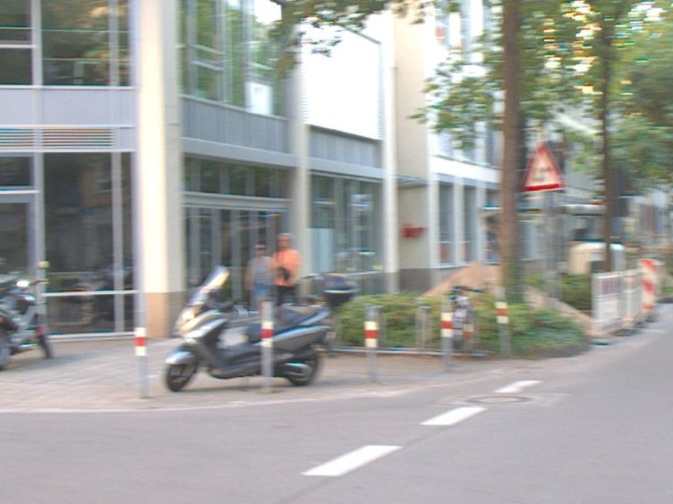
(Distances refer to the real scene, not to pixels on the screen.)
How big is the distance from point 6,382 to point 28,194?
235 inches

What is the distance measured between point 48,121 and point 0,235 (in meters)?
1.94

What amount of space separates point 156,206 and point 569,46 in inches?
420

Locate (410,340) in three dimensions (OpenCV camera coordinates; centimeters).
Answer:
(110, 126, 1986)

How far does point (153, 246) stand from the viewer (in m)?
22.3

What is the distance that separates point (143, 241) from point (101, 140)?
68.8 inches

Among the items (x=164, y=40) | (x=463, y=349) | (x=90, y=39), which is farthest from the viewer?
(x=90, y=39)

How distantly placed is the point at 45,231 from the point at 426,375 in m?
8.01

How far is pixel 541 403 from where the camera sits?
1274 centimetres

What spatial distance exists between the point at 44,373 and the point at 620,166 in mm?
22573

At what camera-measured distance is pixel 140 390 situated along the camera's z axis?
1547cm

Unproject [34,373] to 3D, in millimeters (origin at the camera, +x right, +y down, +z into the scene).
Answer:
(-3908, 1507, 17441)

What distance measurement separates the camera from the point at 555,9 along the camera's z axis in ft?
86.8

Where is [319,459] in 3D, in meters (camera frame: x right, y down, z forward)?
(-0.12, 1.41, 9.47)

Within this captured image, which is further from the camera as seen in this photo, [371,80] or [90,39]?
[371,80]

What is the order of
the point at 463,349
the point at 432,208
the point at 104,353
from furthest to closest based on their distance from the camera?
the point at 432,208 > the point at 104,353 > the point at 463,349

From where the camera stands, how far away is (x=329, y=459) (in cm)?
942

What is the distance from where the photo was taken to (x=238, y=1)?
28381 millimetres

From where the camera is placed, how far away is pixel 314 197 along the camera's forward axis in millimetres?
29756

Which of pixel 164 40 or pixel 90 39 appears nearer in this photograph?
pixel 164 40

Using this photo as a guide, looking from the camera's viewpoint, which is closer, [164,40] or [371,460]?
[371,460]

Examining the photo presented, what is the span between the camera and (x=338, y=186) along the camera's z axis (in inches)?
1218

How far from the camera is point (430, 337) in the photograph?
1970cm
